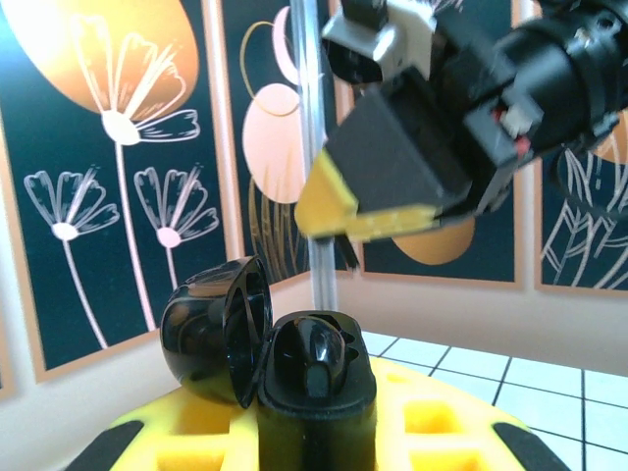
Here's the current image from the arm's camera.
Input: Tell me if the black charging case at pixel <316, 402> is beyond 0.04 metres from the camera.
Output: Yes
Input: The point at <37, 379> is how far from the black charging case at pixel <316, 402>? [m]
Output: 0.534
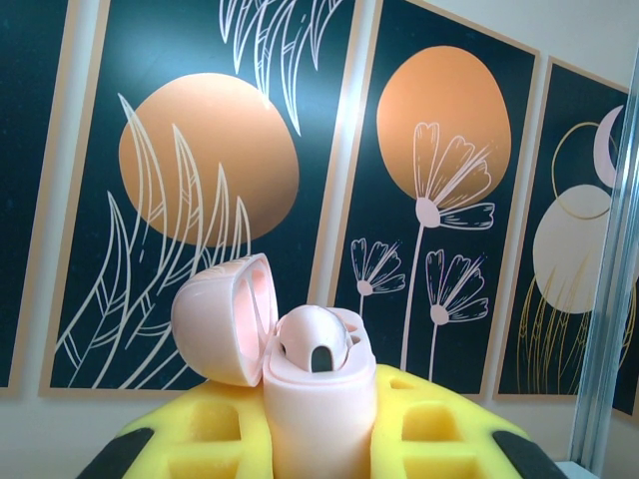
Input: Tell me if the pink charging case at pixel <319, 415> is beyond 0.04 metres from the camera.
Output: Yes
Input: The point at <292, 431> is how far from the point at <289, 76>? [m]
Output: 0.550
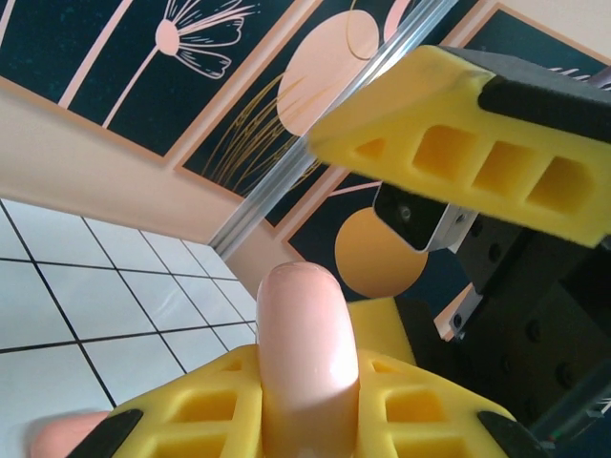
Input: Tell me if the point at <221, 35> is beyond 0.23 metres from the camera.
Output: Yes
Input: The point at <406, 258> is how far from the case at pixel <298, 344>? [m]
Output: 0.666
